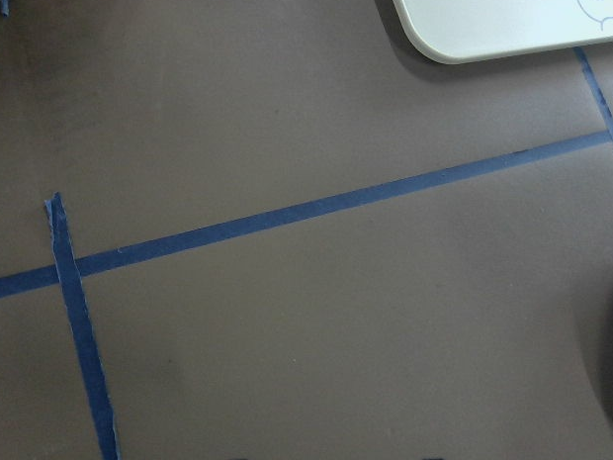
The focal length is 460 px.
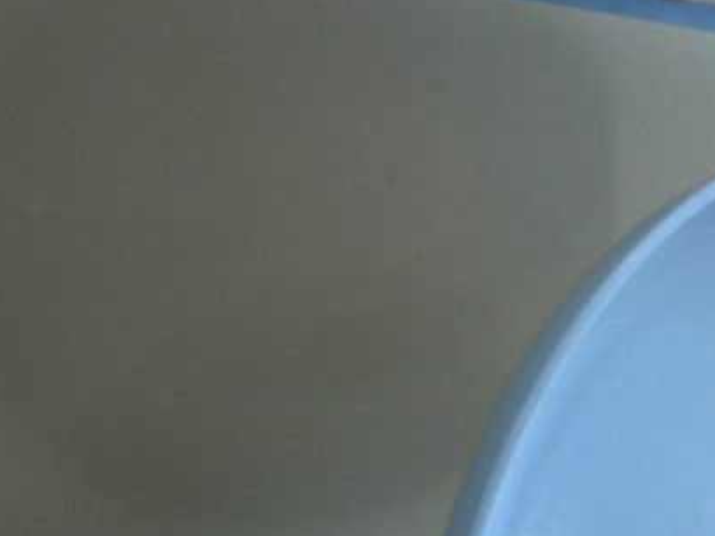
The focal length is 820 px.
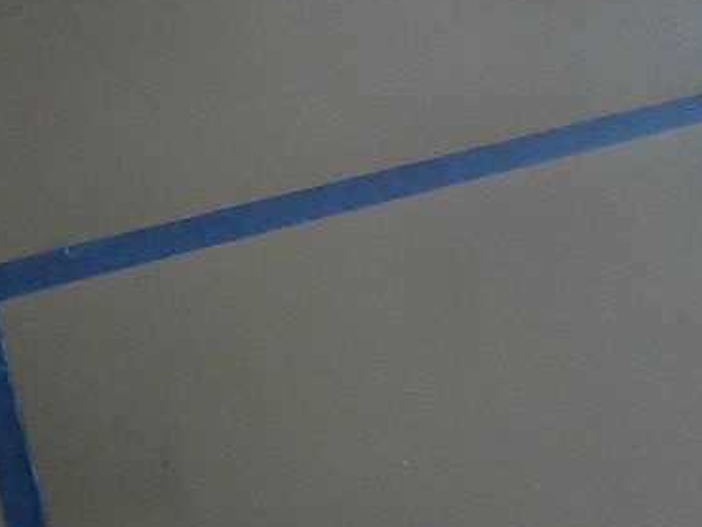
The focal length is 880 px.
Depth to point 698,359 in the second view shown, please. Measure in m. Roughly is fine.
0.20
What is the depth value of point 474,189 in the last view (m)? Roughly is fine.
0.28
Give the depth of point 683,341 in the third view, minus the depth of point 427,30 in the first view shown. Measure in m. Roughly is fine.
-0.05
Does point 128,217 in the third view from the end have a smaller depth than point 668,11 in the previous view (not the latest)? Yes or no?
Yes
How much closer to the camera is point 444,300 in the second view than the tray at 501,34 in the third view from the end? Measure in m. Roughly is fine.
0.08
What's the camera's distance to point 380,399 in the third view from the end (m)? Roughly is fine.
0.26
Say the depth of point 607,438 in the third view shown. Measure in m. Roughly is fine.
0.27
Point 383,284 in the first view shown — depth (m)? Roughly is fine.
0.28
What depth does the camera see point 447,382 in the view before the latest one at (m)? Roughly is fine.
0.28
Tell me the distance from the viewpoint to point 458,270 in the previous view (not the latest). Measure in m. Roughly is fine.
0.27
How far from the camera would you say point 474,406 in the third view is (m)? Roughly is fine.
0.26
